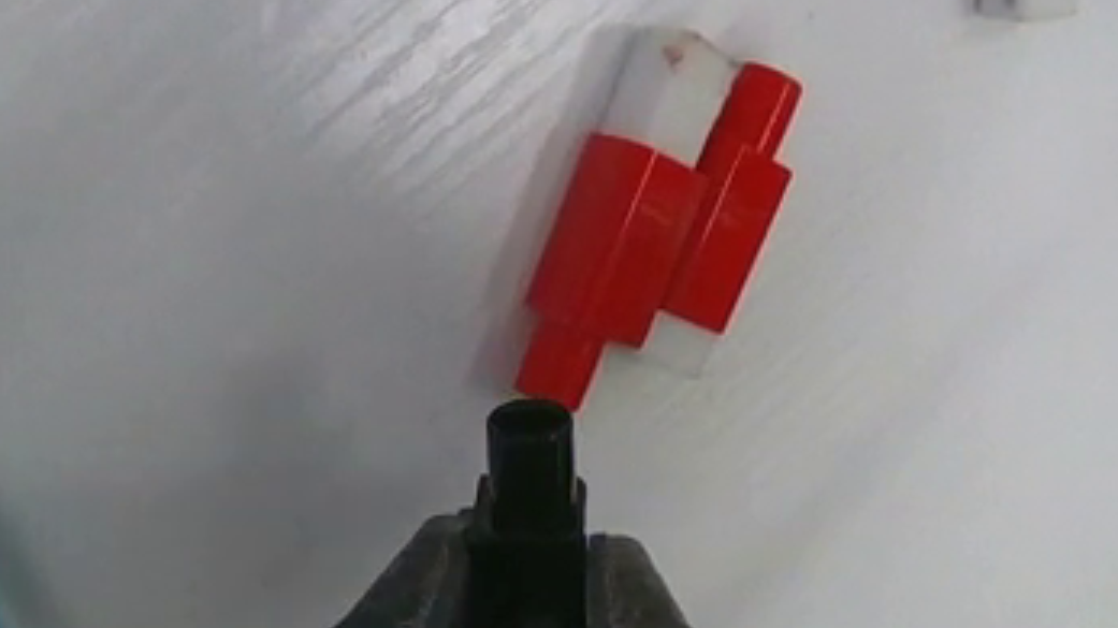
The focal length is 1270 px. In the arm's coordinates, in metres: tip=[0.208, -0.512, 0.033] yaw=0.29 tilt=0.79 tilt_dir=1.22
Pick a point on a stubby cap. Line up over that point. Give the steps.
Stubby cap: at (526, 497)
Going straight down, the gripper lands at: (536, 548)
Offset right in the picture ≈ -0.006 m
Offset up in the picture ≈ 0.011 m
Picture right, in the arm's axes = (cos(yaw), sin(yaw)) = (cos(0.29), sin(0.29)) = (0.958, 0.286)
Picture up, in the arm's axes = (-sin(yaw), cos(yaw)) = (-0.286, 0.958)
Move = offset right × picture right + offset up × picture up = -0.006 × (0.958, 0.286) + 0.011 × (-0.286, 0.958) = (-0.009, 0.009) m
New position = tip + move = (0.208, -0.512) + (-0.009, 0.009) = (0.199, -0.503) m
Length of the move = √((-0.009)² + 0.009²) = 0.013 m
Lined up before moving (within 0.02 m)? 0.013 < 0.02, so yes
